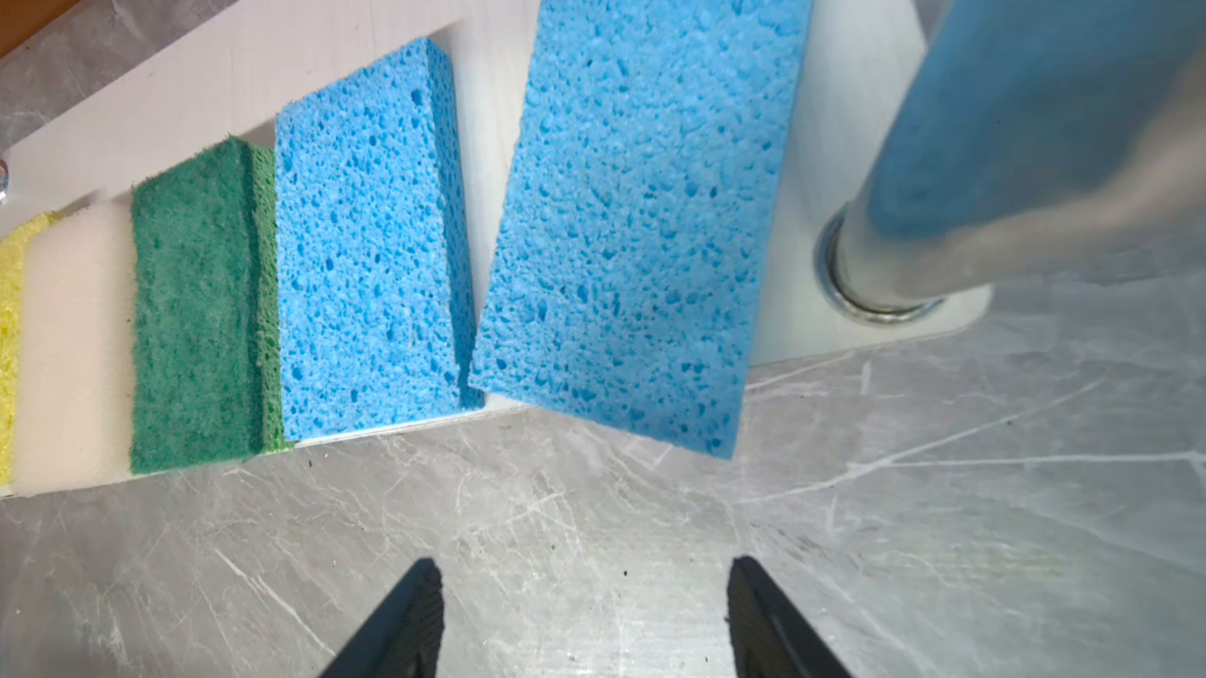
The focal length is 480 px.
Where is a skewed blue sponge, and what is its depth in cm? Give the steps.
Location: (625, 274)
Opposite edges: (514, 158), (774, 204)
Size in the image = sqrt((774 - 514)^2 + (204 - 158)^2) = 264 px
True size ≈ 7.9 cm
Depth = focal length * true size / size in the image = 480 * 7.9 / 264 = 14.4 cm
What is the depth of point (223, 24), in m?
0.238
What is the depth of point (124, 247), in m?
0.214
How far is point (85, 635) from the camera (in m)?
0.335
